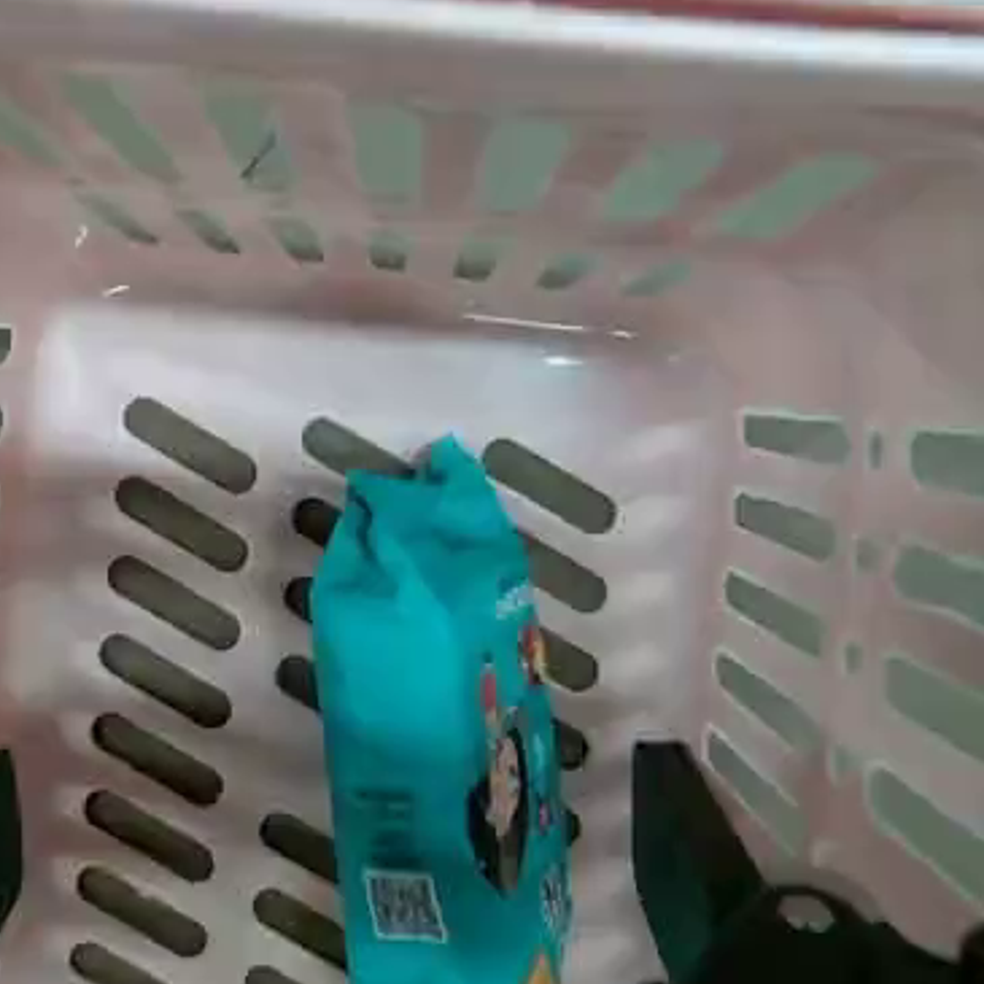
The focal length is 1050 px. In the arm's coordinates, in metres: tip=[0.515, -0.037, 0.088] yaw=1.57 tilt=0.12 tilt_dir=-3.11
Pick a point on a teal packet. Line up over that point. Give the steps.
Teal packet: at (438, 726)
Going straight down, the gripper lands at: (347, 683)
Error right in the picture ≈ 0.017 m
Error up in the picture ≈ -0.008 m
Picture right, in the arm's axes = (cos(yaw), sin(yaw)) = (cos(1.57), sin(1.57)) = (0.001, 1.000)
Picture up, in the arm's axes = (-sin(yaw), cos(yaw)) = (-1.000, 0.001)
Move = error right × picture right + error up × picture up = 0.017 × (0.001, 1.000) + (-0.008) × (-1.000, 0.001) = (0.008, 0.017) m
Target = tip + move = (0.515, -0.037) + (0.008, 0.017) = (0.523, -0.020) m
Distance to move = √(0.008² + 0.017²) = 0.019 m
Lined up already (within 0.02 m)? 0.019 < 0.02, so yes
